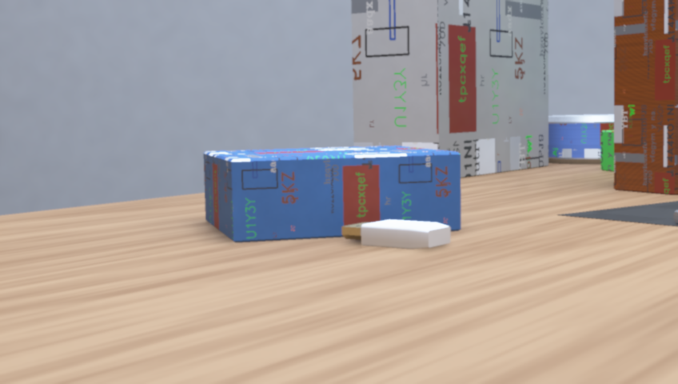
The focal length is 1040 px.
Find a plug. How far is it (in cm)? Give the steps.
Location: (399, 234)
Opposite edges: (341, 230), (450, 237)
Size in pixels = √((450 − 341)² + (237 − 230)²) = 109 px
Actual size ≈ 3.7 cm
Depth = focal length × actual size ÷ size in pixels = 1040 × 3.7 ÷ 109 = 35.3 cm
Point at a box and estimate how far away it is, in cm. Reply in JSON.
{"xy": [328, 190], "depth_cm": 36.1}
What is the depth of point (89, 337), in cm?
21.1
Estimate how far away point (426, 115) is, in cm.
62.0
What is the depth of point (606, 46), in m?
3.061
